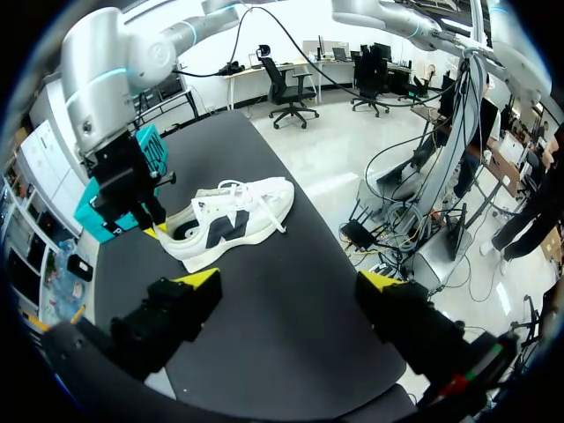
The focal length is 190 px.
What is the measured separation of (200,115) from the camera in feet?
8.968

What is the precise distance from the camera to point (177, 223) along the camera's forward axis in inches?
12.44

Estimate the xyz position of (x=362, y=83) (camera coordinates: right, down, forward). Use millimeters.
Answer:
(1052, -1692, 1953)

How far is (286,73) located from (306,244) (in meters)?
3.063

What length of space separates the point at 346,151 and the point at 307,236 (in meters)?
1.669

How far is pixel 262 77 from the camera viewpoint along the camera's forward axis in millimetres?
2623

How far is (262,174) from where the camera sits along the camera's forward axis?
49.0 centimetres

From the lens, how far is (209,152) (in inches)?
24.08

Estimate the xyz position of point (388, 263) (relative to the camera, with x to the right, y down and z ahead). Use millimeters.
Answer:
(576, 310, 894)

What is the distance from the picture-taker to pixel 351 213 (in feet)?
3.801

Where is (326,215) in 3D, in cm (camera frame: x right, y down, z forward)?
(26.4, 5.0, 117.5)

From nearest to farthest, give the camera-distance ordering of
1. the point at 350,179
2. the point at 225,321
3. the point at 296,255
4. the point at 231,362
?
the point at 231,362, the point at 225,321, the point at 296,255, the point at 350,179

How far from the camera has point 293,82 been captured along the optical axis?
8.490 ft

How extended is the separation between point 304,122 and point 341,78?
6.661 feet

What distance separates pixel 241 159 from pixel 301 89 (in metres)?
1.755

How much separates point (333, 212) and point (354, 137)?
1.250 meters

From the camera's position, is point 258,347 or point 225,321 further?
point 225,321

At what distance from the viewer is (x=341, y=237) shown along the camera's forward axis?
105.8 cm

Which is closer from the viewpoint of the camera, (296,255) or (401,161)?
(296,255)

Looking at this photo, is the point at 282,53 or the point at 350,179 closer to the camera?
the point at 350,179

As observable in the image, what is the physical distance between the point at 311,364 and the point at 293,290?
13.6cm

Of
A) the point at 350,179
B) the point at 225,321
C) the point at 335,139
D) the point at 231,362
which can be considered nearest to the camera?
the point at 231,362

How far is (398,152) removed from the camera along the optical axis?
1712mm
